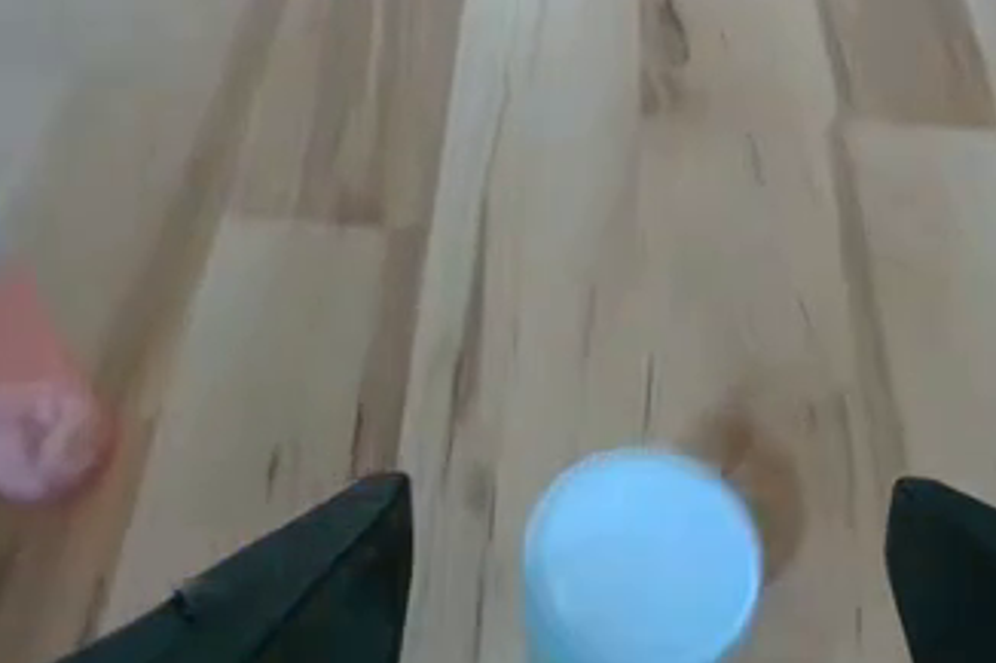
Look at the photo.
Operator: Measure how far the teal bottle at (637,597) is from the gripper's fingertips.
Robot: 0.009 metres.
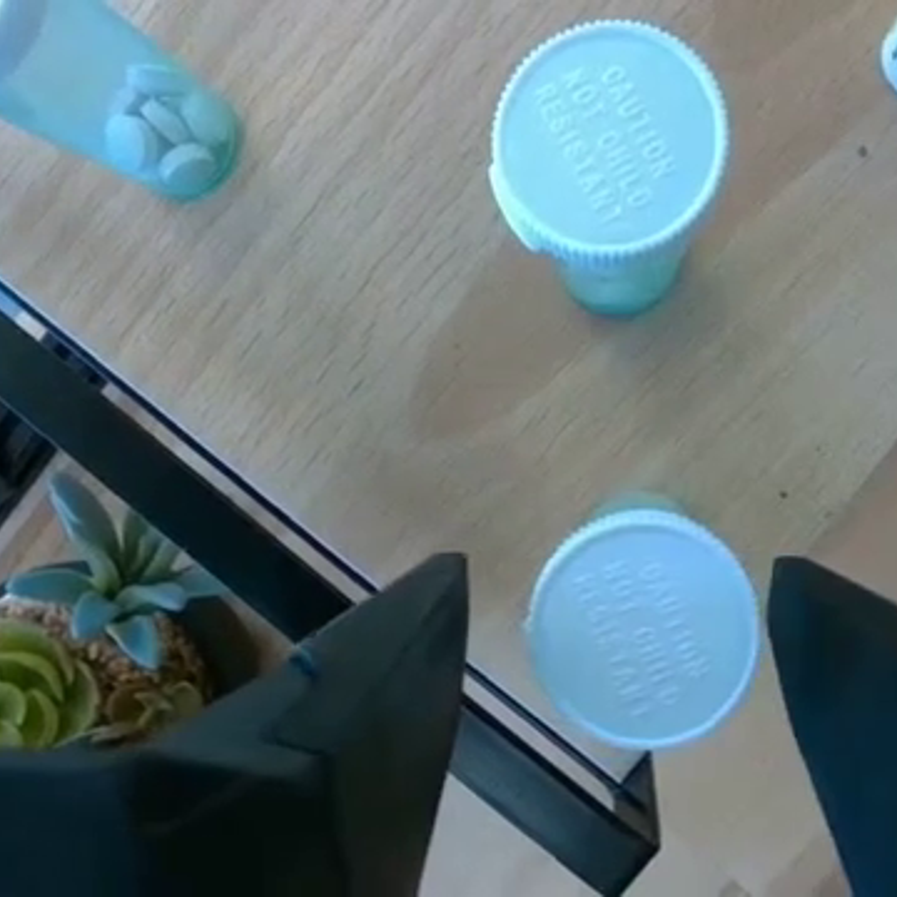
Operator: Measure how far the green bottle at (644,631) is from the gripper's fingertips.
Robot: 0.019 metres.
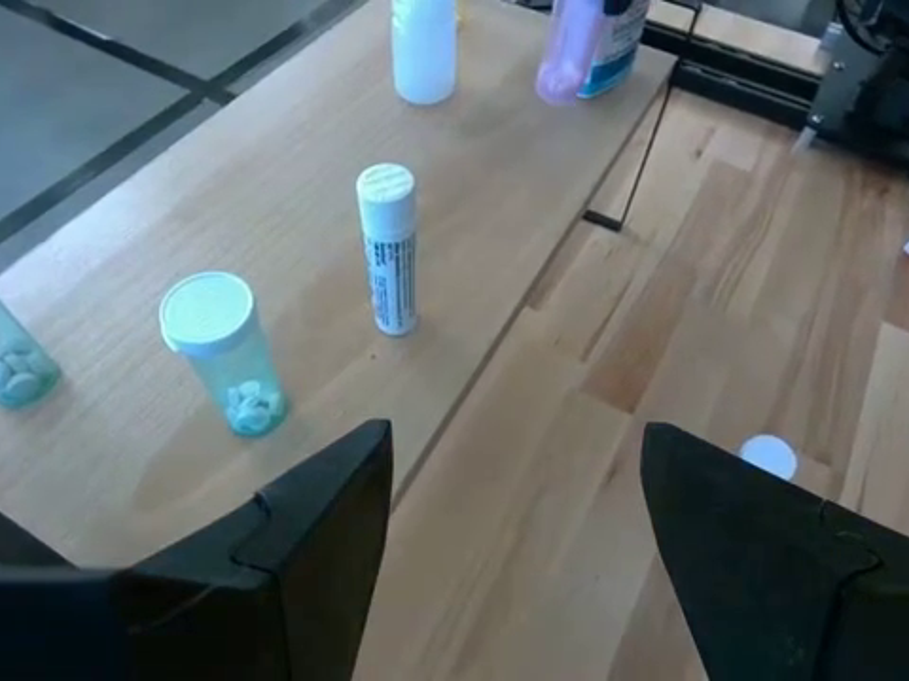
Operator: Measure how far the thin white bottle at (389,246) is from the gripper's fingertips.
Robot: 0.114 metres.
